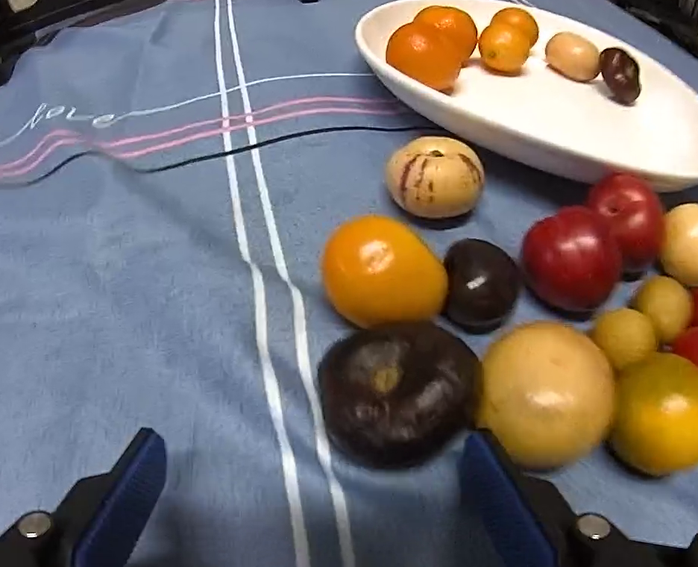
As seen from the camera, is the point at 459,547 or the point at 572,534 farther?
the point at 459,547

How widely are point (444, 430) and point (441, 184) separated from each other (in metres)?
0.10

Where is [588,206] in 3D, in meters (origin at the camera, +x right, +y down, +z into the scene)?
(0.102, -0.034, 0.174)

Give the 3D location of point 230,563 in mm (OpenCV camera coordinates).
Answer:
(-31, 76, 105)

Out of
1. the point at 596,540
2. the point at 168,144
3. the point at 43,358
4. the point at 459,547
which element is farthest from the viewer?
the point at 168,144

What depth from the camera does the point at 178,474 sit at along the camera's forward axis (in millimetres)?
121

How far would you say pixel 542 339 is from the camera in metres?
0.12

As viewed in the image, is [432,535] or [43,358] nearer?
[432,535]

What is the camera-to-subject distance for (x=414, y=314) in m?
0.14

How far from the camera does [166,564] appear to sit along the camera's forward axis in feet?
0.34

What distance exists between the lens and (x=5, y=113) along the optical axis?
27.6cm

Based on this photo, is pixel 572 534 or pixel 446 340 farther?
pixel 446 340

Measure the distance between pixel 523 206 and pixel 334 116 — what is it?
0.367ft

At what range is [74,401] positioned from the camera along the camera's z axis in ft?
0.44

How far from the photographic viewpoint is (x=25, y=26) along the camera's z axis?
0.35m

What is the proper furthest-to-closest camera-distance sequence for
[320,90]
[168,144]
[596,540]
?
[320,90]
[168,144]
[596,540]

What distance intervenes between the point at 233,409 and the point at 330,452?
33 millimetres

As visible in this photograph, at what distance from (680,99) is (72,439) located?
412 millimetres

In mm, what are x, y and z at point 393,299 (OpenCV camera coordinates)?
(14, 5, 140)

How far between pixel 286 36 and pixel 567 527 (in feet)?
1.20

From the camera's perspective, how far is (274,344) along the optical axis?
0.483 ft

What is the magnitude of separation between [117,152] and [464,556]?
0.25 metres

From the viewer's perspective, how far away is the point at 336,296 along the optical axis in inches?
5.67
